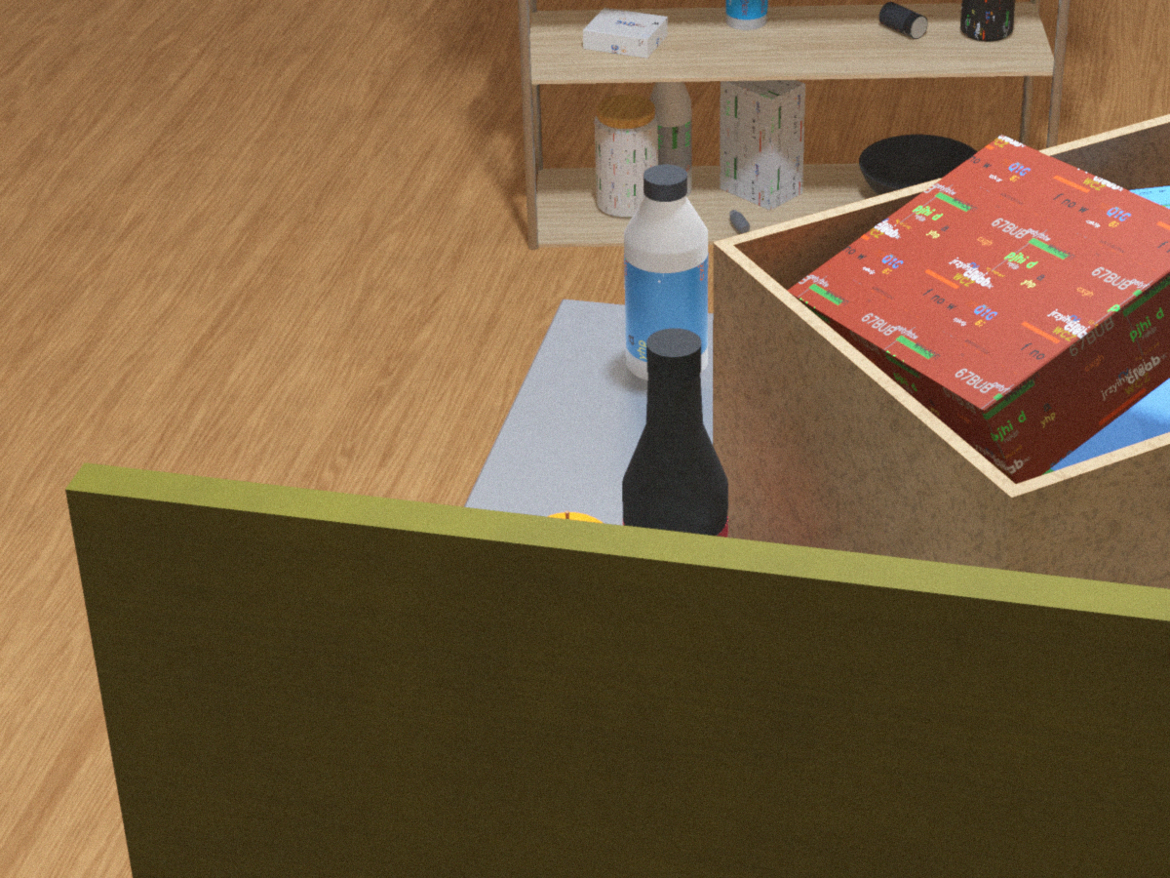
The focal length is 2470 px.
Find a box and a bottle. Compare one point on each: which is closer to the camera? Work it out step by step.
Box: pixel (1010, 303), depth: about 135.2 cm
Bottle: pixel (664, 265), depth: about 168.8 cm
Depths: 135.2 < 168.8
Closer: box
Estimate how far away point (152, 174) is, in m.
3.586
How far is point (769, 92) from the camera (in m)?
3.359
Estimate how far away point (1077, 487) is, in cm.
125.3
